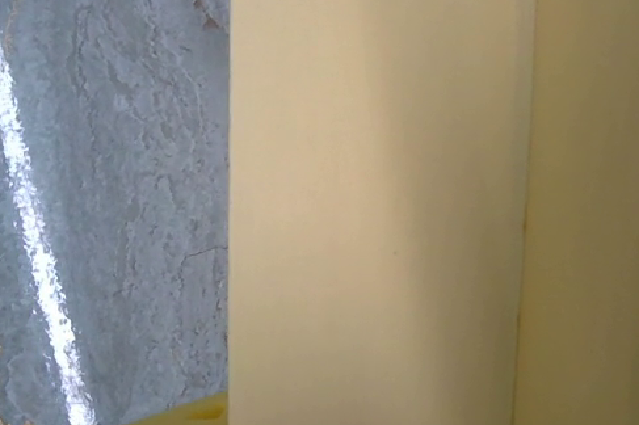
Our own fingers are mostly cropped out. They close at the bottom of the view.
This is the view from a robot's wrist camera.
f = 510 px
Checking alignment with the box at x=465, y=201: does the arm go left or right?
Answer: right
